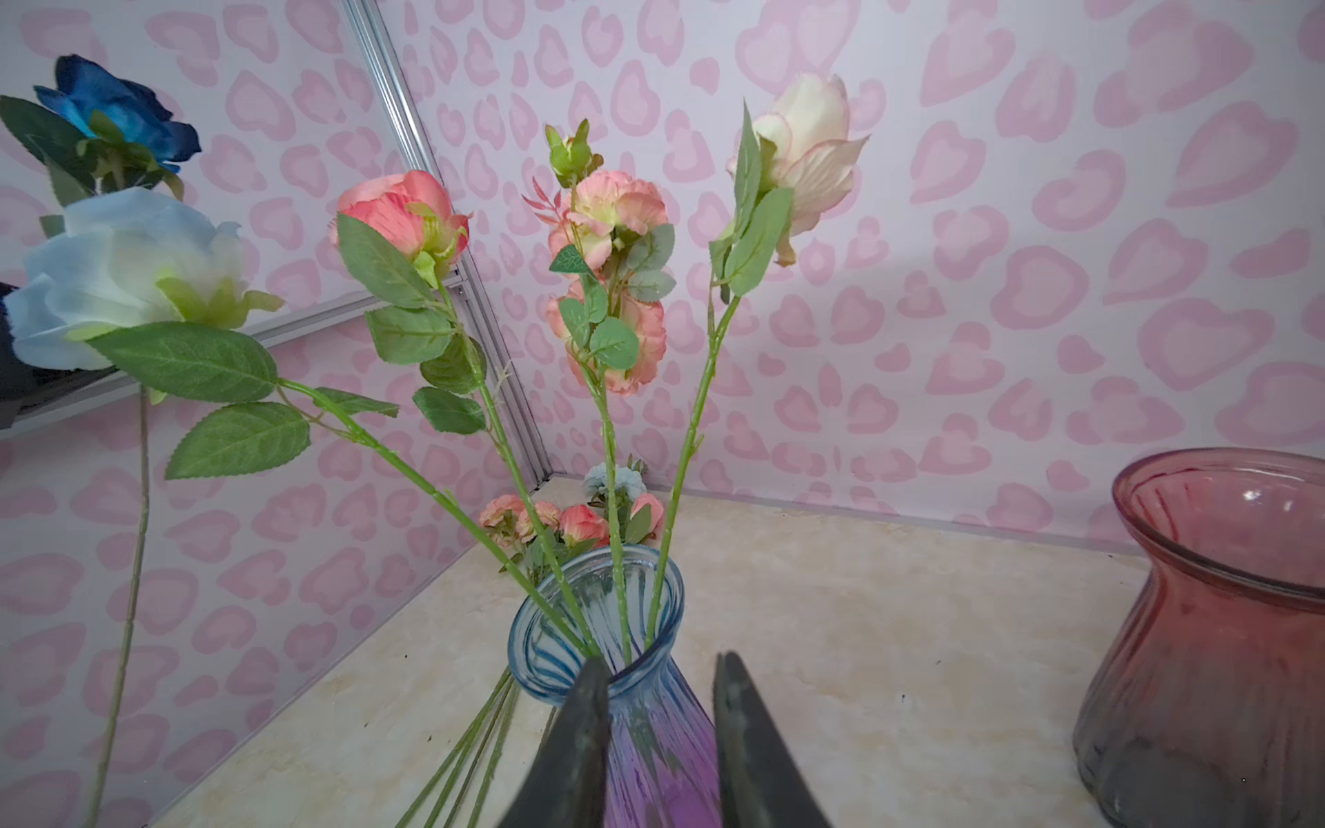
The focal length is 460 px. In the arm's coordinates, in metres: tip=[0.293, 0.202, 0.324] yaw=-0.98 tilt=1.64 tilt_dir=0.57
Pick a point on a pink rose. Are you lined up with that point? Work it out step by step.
Pink rose: at (384, 202)
Going straight down, the gripper lands: below the image
Error right in the image ≈ -0.137 m
Error up in the image ≈ 0.244 m
Image right, in the arm's axes = (cos(yaw), sin(yaw)) = (cos(-0.98), sin(-0.98)) = (0.557, -0.830)
Image up, in the arm's axes = (-sin(yaw), cos(yaw)) = (0.830, 0.557)
Move = error right × image right + error up × image up = -0.137 × (0.557, -0.830) + 0.244 × (0.830, 0.557) = (0.126, 0.250) m
Target = tip + move = (0.293, 0.202) + (0.126, 0.250) = (0.419, 0.452) m
Length of the move = √(0.126² + 0.250²) = 0.280 m
Lined up (within 0.02 m)? 0.280 ≥ 0.02, so no
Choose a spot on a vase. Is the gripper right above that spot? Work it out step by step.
Vase: at (1198, 740)
Going straight down, the gripper lands: below the image
Error right in the image ≈ 0.225 m
Error up in the image ≈ 0.088 m
Image right, in the arm's axes = (cos(yaw), sin(yaw)) = (cos(-0.98), sin(-0.98)) = (0.557, -0.830)
Image up, in the arm's axes = (-sin(yaw), cos(yaw)) = (0.830, 0.557)
Move = error right × image right + error up × image up = 0.225 × (0.557, -0.830) + 0.088 × (0.830, 0.557) = (0.198, -0.138) m
Target = tip + move = (0.293, 0.202) + (0.198, -0.138) = (0.491, 0.064) m
Length of the move = √(0.198² + (-0.138)²) = 0.241 m
Lined up (within 0.02 m)? 0.241 ≥ 0.02, so no
